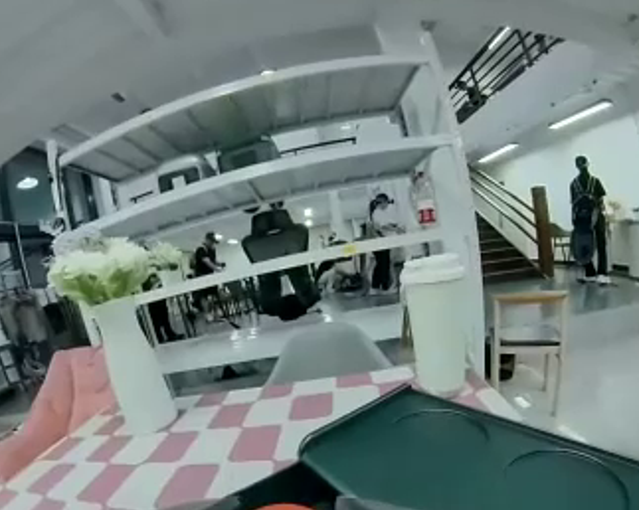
Estimate how far the surface at (317, 167) lies from the surface at (558, 364) in the physical scene. Report lengths in m. 1.6
how far is the surface at (107, 157) from the surface at (26, 457) in real life
Report lengths in m. 1.6
What is the depth value of the surface at (107, 157), in m? 1.5
Estimate how far from the lens the surface at (450, 220) is. Report lengths in m. 1.6
does the surface at (26, 457) exceed 0.35 metres in distance from the camera yes
Which sits in front relative to the camera, the surface at (461, 392) or the surface at (145, 252)? surface at (461, 392)
Looking at this photo, what's the depth of the surface at (317, 167), in m? 1.5
